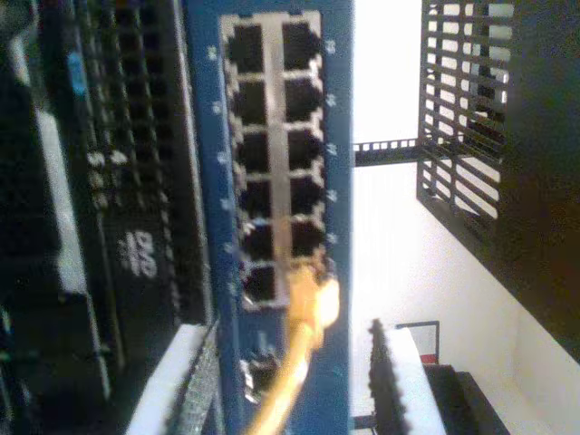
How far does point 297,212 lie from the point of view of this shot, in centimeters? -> 16 centimeters
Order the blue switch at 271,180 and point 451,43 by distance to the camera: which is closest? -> the blue switch at 271,180
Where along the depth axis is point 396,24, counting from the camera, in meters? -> 1.93 meters
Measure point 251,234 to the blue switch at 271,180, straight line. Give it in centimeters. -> 2 centimeters
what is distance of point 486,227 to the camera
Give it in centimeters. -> 43 centimeters
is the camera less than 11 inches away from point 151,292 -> yes
